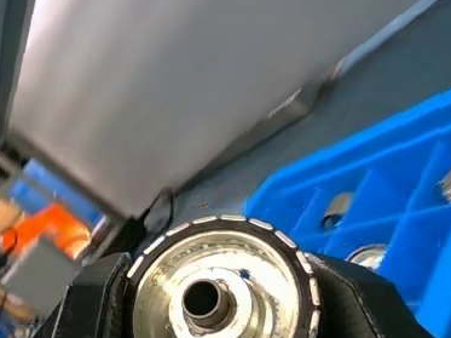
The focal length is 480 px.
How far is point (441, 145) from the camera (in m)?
0.253
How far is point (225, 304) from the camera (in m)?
0.082
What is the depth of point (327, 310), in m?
0.085
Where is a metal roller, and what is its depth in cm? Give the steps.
Position in the image: (224, 331)
Opposite edges: (127, 314), (321, 325)
Size in the image = √((321 - 127)² + (325 - 314)²) = 194 px
Actual size ≈ 3.5 cm
Distance from the camera = focal length × actual size / size in the image = 480 × 3.5 / 194 = 8.7 cm
